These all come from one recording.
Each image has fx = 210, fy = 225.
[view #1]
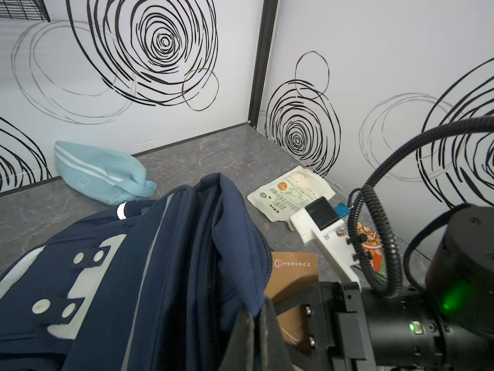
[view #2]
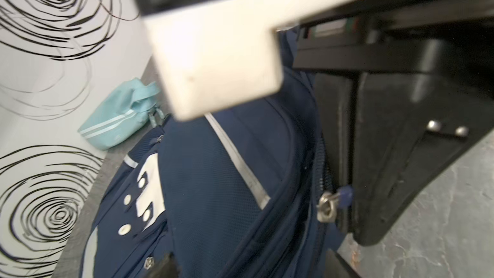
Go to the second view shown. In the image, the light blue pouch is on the left.
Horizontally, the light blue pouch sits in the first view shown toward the left.
